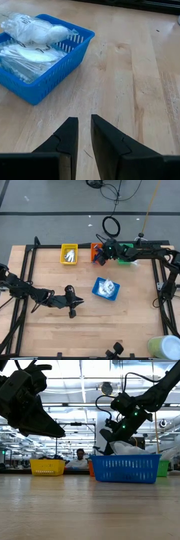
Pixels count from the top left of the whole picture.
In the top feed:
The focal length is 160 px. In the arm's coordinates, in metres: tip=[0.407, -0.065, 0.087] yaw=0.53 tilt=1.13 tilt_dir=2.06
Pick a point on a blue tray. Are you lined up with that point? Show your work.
Blue tray: at (32, 85)
Spot straight below the gripper: (70, 167)
Error right in the picture ≈ -0.047 m
Error up in the picture ≈ 0.065 m
Picture right, in the arm's axes = (cos(yaw), sin(yaw)) = (cos(0.53), sin(0.53)) = (0.863, 0.506)
Picture up, in the arm's axes = (-sin(yaw), cos(yaw)) = (-0.506, 0.863)
Move = error right × picture right + error up × picture up = -0.047 × (0.863, 0.506) + 0.065 × (-0.506, 0.863) = (-0.073, 0.032) m
Target = tip + move = (0.407, -0.065) + (-0.073, 0.032) = (0.334, -0.033) m
Distance to move = √((-0.073)² + 0.032²) = 0.080 m
Lined up (within 0.02 m)? 0.080 ≥ 0.02, so no
